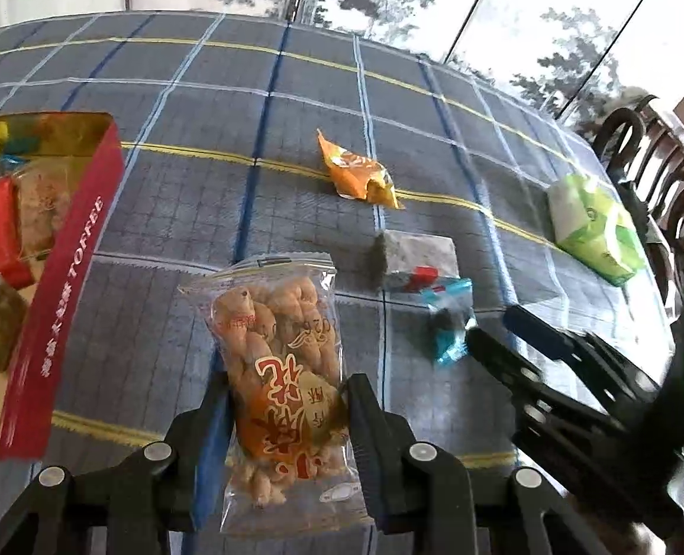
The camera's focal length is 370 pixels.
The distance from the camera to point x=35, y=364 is 128 mm.
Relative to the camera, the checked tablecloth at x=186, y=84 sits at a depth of 311 mm.
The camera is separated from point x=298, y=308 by 111 mm.
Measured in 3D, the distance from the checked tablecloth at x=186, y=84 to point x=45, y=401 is 318 mm.
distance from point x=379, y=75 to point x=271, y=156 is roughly 241 mm
